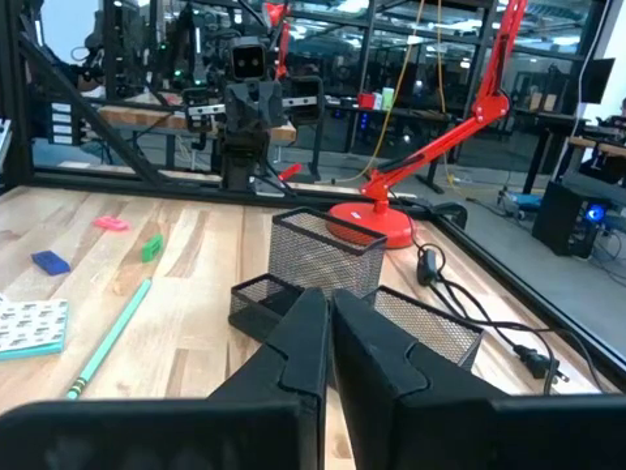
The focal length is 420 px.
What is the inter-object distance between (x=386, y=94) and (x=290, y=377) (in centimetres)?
445.8

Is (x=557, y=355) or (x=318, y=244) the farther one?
(x=557, y=355)

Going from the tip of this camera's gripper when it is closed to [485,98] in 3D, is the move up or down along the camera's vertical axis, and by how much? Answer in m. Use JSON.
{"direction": "up", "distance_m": 0.228}

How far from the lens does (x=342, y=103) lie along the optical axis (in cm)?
425.8

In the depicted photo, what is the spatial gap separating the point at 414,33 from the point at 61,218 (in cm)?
451.0

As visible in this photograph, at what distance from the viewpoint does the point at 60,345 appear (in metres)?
0.34

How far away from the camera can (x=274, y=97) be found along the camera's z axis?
545mm

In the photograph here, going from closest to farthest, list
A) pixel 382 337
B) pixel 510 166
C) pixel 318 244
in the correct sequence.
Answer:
pixel 382 337
pixel 318 244
pixel 510 166

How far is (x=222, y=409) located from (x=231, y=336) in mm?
371

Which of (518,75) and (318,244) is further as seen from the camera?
(518,75)

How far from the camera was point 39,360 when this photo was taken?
12.69 inches

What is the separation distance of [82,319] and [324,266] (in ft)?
0.74

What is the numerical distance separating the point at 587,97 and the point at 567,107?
36.2 cm

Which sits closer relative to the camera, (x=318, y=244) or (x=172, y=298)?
(x=318, y=244)

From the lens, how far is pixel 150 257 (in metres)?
0.51

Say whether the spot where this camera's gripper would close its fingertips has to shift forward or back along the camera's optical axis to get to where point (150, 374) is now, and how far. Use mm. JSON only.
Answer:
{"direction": "forward", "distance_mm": 219}

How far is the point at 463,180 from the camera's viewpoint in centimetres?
510.6

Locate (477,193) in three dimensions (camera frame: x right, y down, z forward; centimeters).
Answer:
(178.8, -44.7, 466.1)

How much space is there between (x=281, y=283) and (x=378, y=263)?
9.6 cm

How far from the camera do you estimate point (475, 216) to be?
3.90m

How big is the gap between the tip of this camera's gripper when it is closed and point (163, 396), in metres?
0.25

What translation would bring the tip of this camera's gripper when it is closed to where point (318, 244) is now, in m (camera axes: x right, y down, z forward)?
(-0.002, -0.009, 0.266)

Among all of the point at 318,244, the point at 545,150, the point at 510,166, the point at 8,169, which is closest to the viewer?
the point at 318,244

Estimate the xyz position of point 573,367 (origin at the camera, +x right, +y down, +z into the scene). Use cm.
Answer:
(25.2, 12.9, 41.8)

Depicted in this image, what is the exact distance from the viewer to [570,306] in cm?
250.7

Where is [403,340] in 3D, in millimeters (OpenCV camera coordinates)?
(16, 19, 77)

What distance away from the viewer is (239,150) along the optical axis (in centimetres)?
72.6
